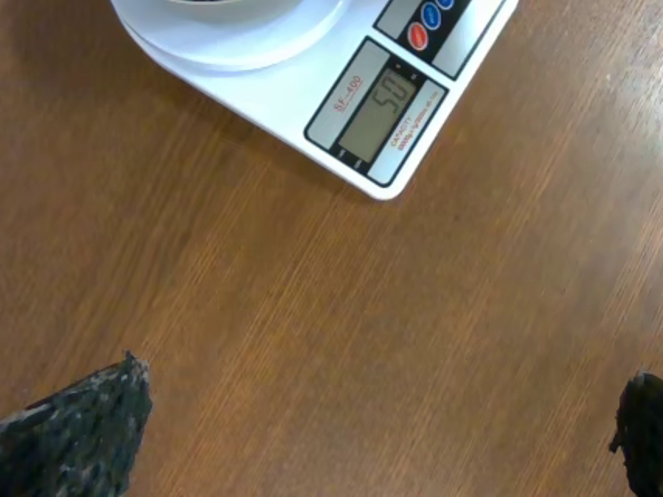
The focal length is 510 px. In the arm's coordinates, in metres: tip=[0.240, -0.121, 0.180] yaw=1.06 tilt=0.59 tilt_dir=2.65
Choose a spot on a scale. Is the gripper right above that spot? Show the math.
Scale: at (395, 106)
Where the gripper would land: (393, 323)
Gap right in the picture ~ 0.000 m
Gap up in the picture ~ 0.120 m
Picture right, in the arm's axes = (cos(yaw), sin(yaw)) = (cos(1.06), sin(1.06)) = (0.489, 0.872)
Picture up, in the arm's axes = (-sin(yaw), cos(yaw)) = (-0.872, 0.489)
Move = gap right * picture right + gap up * picture up = 0.000 * (0.489, 0.872) + 0.120 * (-0.872, 0.489) = (-0.105, 0.059) m
Goal = tip + move = (0.240, -0.121) + (-0.105, 0.059) = (0.135, -0.062) m
Length of the move = sqrt((-0.105)**2 + 0.059**2) = 0.120 m
Lined up (within 0.02 m)? 0.120 >= 0.02, so no
